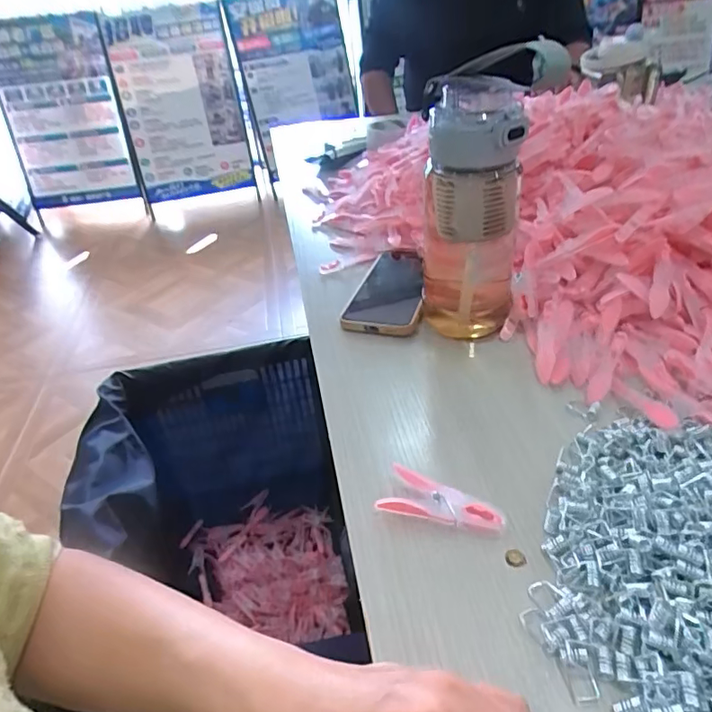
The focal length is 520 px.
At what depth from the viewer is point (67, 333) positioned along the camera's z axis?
7.312 ft

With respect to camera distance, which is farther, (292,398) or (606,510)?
(292,398)

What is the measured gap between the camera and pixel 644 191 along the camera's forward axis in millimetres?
475

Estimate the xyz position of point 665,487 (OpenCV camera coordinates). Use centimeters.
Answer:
(18.4, 7.8, 31.1)

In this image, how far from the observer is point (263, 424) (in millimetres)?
1194

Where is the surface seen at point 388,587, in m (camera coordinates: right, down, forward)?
(0.019, 0.137, 0.309)

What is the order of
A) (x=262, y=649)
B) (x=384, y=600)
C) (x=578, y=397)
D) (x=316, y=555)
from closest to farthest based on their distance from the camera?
(x=262, y=649), (x=384, y=600), (x=578, y=397), (x=316, y=555)

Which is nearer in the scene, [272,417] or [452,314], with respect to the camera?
[452,314]

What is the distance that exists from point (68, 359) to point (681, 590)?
2022 mm

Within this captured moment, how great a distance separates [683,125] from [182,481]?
1.166 m

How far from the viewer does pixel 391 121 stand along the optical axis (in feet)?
3.070

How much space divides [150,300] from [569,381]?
2019 millimetres

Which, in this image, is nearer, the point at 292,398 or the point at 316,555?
the point at 316,555

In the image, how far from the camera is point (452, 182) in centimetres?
42.3

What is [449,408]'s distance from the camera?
43.8 centimetres

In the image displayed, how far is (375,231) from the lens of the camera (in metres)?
0.664

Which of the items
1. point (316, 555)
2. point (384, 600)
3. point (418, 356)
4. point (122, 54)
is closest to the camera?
point (384, 600)

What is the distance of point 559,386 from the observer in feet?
1.393

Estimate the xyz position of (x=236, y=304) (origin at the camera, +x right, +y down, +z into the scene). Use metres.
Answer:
(-0.432, -0.188, 1.902)

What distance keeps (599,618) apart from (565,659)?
0.092 ft

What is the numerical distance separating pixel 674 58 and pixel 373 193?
0.622 m

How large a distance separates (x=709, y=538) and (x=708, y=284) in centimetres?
24.9

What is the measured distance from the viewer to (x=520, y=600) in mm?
293
